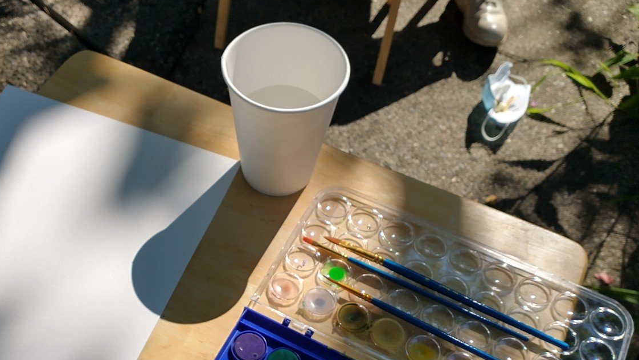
1. distance camera the white plastic cup at x=283, y=101
Use mm.
556 millimeters
2. Which one is less deep in the scene, the white face mask on ground at x=504, y=101 or the paintbrush at x=446, y=291?
the paintbrush
3. does the spot at x=133, y=320 sit closer to the lens than the spot at x=630, y=111 does
(Y/N)
Y
4. Camera distance of the plastic cup rim at x=286, y=110 (mm)?
484 millimeters
5. How far off is the clear plastic lid at x=437, y=356 from whoever took this picture (mm)?
537 millimeters
6. Where along the depth axis is the spot at x=591, y=23, counting from the camera (mm)?
1142 millimeters
7. So how far is the spot at x=591, y=23 from the clear plastic lid at x=437, y=356 (mm)?
838 millimeters
